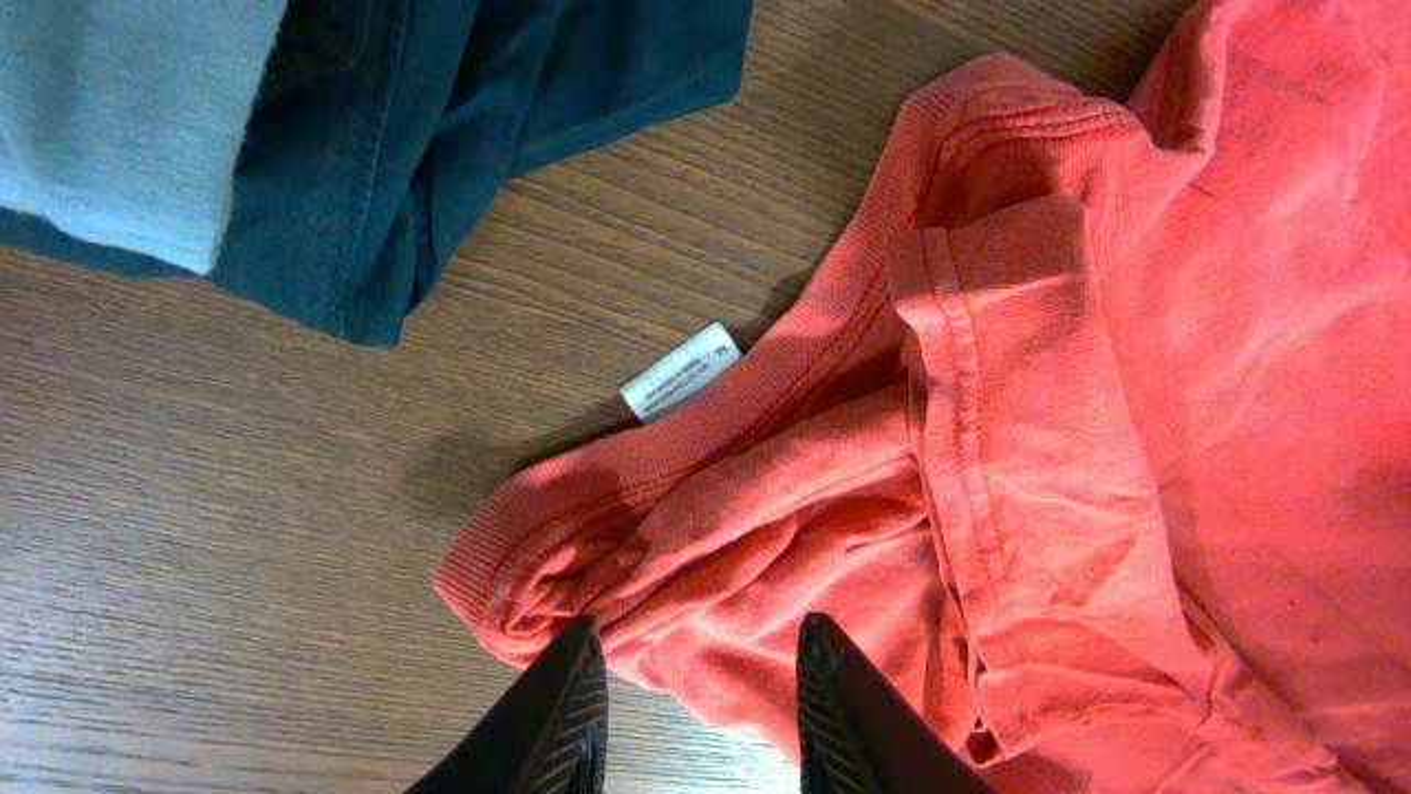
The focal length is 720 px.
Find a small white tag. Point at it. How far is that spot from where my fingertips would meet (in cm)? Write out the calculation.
Where the fingertips would meet: at (702, 652), depth ≈ 9.5 cm
Small white tag: at (693, 365), depth ≈ 19.7 cm
Ahead = object depth - fingertip depth = 19.7 - 9.5 = 10.2 cm
Right of the fingertips ≈ -0.4 cm
Down from the fingertips ≈ -4.3 cm
Total distance = sqrt(ahead^2 + right^2 + down^2) = sqrt(10.2^2 + (-0.4)^2 + (-4.3)^2) = 11.1 cm
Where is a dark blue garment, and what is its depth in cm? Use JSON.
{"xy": [428, 95], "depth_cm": 13.8}
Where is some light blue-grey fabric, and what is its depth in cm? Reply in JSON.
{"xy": [128, 73], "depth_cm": 9.8}
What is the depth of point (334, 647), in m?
0.198
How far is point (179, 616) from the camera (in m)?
0.188
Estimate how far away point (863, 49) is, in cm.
18.4
